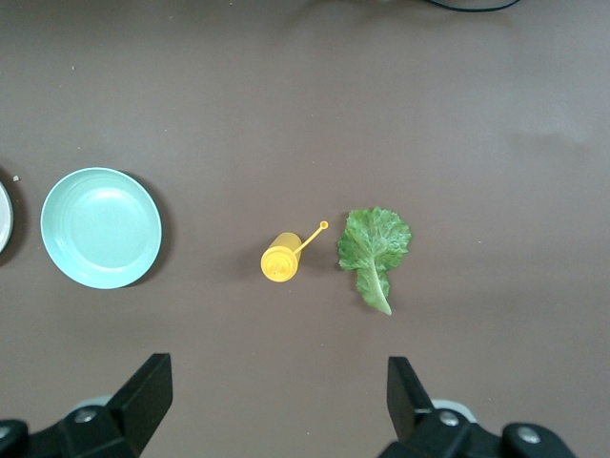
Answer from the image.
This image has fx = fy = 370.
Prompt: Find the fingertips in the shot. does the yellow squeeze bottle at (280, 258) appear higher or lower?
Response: Higher.

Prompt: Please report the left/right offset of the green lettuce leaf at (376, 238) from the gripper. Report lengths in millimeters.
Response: Right 125 millimeters.

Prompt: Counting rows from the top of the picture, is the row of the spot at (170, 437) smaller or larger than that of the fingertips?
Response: Larger.

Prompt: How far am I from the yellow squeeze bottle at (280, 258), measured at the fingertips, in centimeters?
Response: 30.3 centimeters.

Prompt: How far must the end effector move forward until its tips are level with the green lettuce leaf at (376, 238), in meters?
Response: 0.431 meters.

